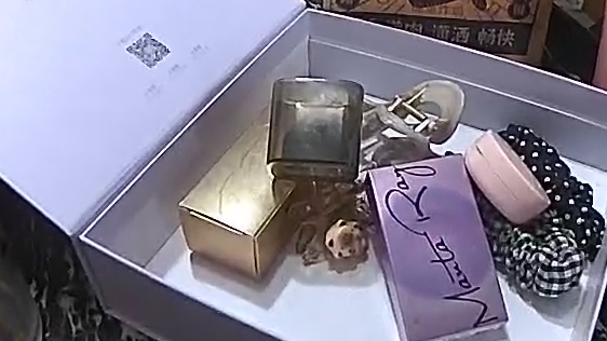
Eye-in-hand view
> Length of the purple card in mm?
About 88 mm.
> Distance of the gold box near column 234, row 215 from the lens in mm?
About 317 mm.
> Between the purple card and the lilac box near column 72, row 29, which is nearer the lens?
The purple card.
